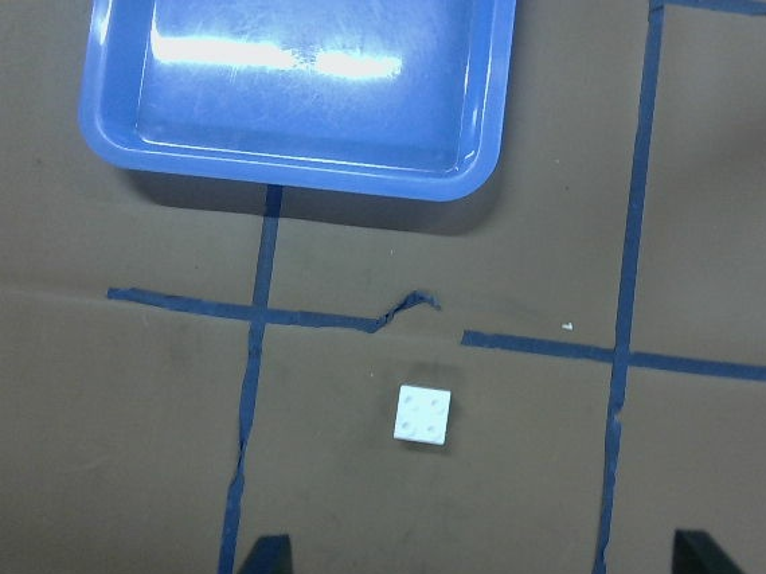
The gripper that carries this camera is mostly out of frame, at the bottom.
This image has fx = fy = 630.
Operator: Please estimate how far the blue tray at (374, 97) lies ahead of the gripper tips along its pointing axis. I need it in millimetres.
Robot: 279 mm
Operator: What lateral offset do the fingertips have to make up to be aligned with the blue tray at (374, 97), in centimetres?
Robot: Left: 5.2 cm
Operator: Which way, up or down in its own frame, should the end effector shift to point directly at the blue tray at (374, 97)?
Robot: Up
